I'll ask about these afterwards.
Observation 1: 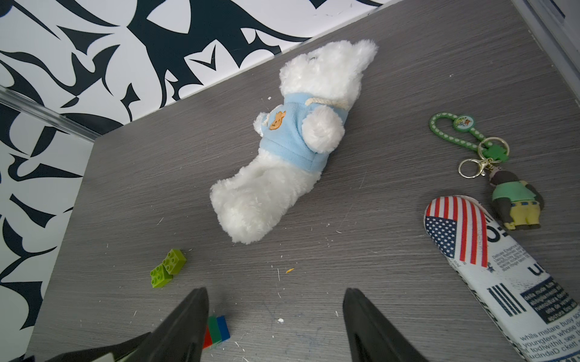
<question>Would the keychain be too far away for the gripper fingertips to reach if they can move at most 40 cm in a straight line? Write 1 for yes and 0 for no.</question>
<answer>0</answer>
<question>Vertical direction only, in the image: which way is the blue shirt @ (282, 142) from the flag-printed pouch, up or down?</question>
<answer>up</answer>
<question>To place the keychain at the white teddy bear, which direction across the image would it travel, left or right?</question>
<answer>left</answer>
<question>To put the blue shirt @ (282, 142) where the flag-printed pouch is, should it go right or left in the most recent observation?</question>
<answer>right</answer>
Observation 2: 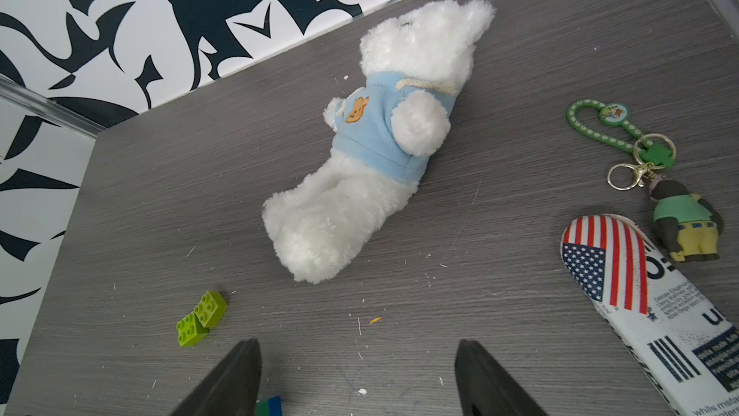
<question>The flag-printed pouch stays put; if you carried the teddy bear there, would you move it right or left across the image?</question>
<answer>right</answer>
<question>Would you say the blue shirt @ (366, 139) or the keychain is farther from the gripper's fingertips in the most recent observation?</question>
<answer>keychain</answer>
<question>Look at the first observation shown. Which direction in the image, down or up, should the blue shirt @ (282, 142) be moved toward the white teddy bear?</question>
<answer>down</answer>
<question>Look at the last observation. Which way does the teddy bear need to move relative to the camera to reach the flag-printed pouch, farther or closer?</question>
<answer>closer</answer>
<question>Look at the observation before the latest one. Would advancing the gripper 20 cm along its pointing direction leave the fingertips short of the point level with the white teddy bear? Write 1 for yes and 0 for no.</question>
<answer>0</answer>
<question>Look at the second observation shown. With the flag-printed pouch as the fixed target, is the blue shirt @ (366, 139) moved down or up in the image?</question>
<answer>down</answer>
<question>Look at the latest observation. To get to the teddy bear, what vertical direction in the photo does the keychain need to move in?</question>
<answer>up</answer>
